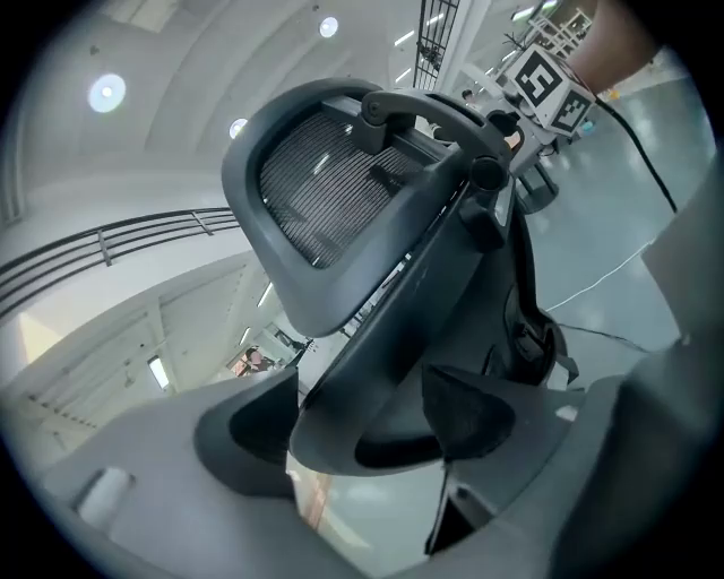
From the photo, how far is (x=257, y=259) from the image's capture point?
9.504 ft

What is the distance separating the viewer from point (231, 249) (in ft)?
6.377

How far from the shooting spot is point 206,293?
217.0 cm

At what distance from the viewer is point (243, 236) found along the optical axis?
2288 millimetres

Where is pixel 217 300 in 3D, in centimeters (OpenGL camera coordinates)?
(-268.2, -28.4, -261.8)

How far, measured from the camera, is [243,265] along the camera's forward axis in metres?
2.762

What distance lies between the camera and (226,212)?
2.608 meters

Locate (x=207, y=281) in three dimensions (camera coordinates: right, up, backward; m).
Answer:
(-2.306, 0.061, -2.039)

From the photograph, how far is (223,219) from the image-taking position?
2427mm

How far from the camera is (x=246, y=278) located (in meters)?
3.127

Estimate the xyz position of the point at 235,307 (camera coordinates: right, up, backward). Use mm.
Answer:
(-3049, -534, -3570)

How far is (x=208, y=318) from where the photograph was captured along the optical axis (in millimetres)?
2638
